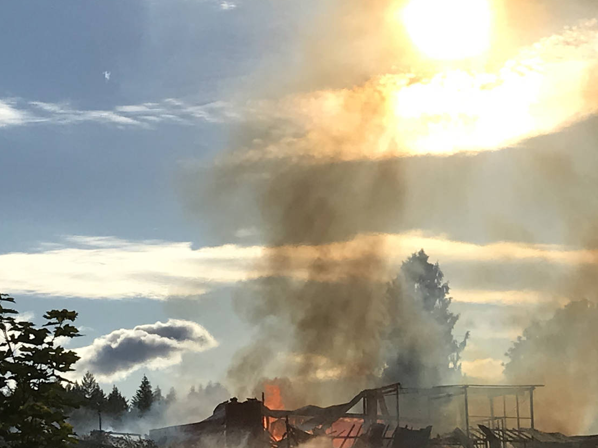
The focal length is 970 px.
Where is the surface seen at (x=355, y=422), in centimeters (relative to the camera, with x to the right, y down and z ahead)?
(432, 1538, 7457)

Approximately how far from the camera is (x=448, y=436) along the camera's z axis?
73855 millimetres

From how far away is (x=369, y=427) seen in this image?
72.2 meters

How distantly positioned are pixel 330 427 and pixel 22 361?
5696 cm

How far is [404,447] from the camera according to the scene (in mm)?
68840

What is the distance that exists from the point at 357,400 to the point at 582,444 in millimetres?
18564

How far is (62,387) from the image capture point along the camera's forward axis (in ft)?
62.3

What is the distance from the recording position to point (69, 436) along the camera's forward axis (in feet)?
62.4

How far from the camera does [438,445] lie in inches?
2860

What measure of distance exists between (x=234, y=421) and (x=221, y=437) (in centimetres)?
304

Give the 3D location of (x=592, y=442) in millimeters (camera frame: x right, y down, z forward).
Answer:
(23701, 17706, 76566)

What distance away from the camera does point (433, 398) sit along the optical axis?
255 feet

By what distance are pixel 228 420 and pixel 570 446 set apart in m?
27.3

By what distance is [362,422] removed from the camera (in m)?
73.9

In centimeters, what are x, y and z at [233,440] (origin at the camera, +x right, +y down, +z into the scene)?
(-481, 1592, 7155)

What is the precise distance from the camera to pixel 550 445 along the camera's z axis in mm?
76515
